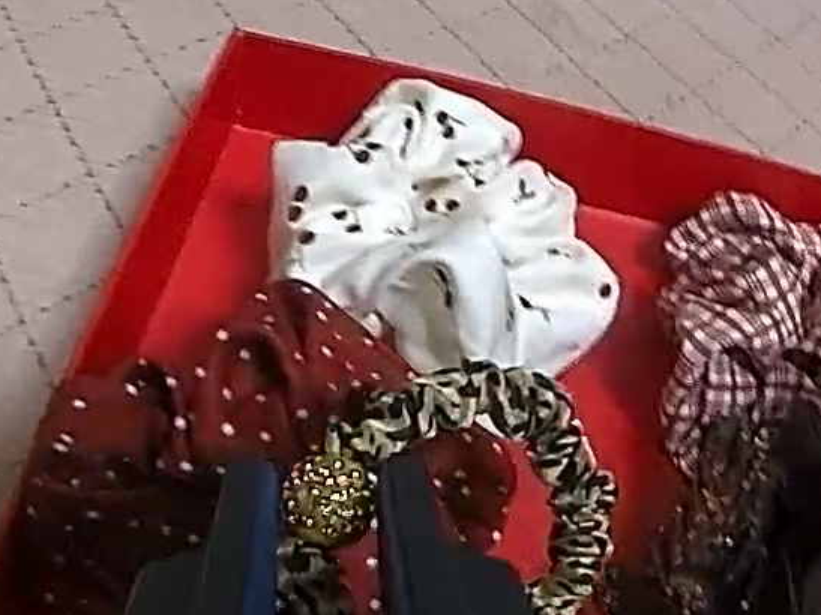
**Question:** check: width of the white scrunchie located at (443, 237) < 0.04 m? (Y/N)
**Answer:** N

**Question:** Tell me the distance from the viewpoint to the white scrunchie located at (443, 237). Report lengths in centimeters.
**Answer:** about 18.0 cm

